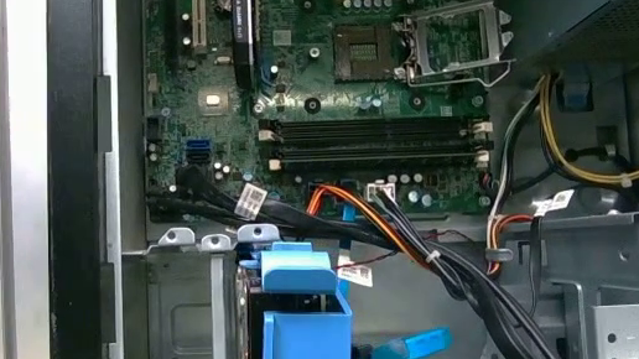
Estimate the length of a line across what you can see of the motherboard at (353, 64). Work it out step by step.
Physical span: about 23.7 cm
Opposite edges: (146, 64), (489, 64)
Apparent span = 489 - 146 = 343 px
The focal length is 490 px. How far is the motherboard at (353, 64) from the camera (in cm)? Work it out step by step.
Distance = focal length * physical span / apparent span = 490 * 23.7 / 343 = 33.9 cm
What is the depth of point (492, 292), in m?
0.267
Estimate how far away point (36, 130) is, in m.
0.374
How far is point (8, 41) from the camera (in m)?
0.380
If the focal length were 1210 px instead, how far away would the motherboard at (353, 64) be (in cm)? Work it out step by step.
Distance = focal length * physical span / apparent span = 1210 * 23.7 / 343 = 83.6 cm
